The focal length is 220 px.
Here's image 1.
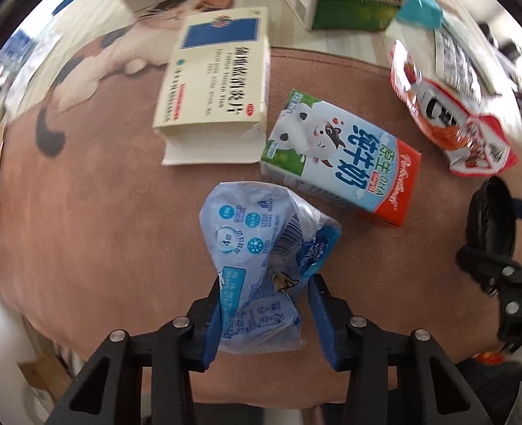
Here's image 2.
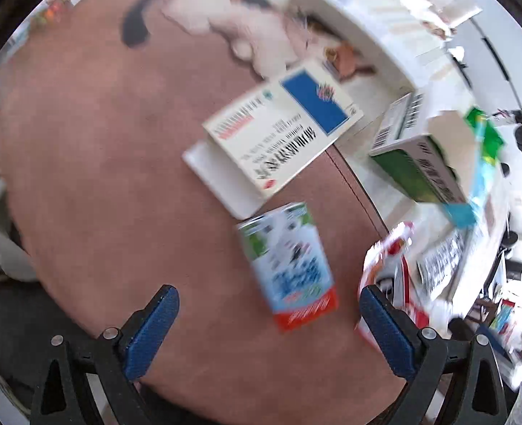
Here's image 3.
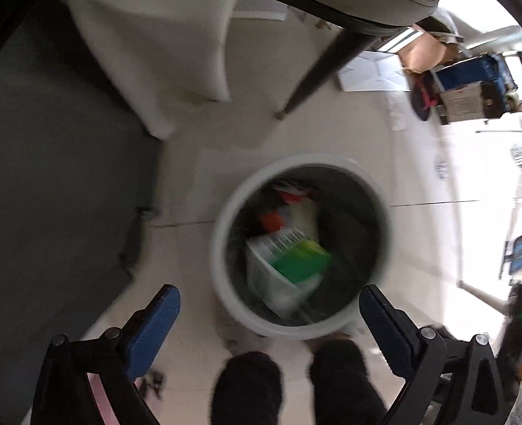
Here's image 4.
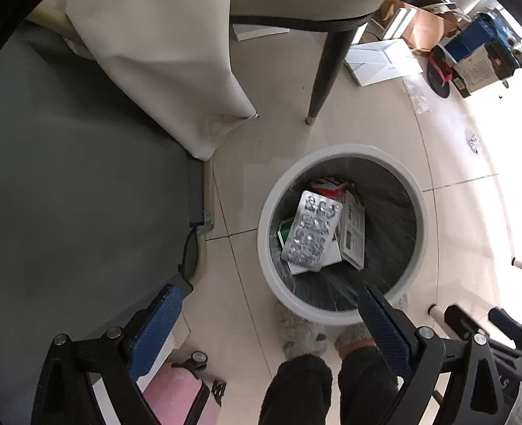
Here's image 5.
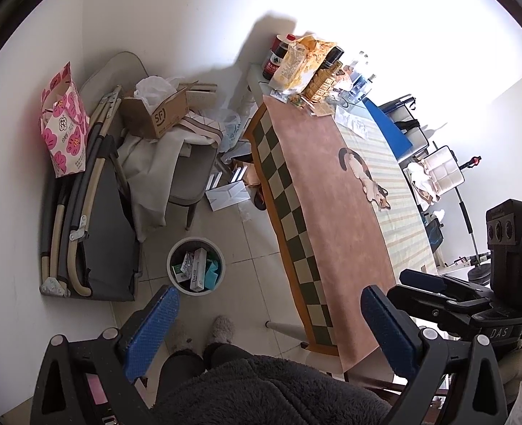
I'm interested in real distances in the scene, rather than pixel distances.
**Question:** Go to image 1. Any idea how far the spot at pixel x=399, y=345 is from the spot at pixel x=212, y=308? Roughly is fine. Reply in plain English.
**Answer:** A straight line from the spot at pixel x=399, y=345 to the spot at pixel x=212, y=308 would be 3 in long.

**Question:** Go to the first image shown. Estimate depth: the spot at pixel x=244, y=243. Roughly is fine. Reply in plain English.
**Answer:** Relative to the camera, the spot at pixel x=244, y=243 sits at a depth of 3 in.

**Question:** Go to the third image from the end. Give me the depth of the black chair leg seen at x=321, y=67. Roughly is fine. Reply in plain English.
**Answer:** The distance from the camera to the black chair leg seen at x=321, y=67 is 8 in.

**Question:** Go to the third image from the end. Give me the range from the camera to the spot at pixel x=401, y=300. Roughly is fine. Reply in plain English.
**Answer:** Looking through the camera, the spot at pixel x=401, y=300 is about 24 in away.

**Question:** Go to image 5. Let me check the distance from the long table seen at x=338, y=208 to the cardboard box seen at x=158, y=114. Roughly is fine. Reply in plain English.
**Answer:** The vector from the long table seen at x=338, y=208 to the cardboard box seen at x=158, y=114 has a length of 24 in.

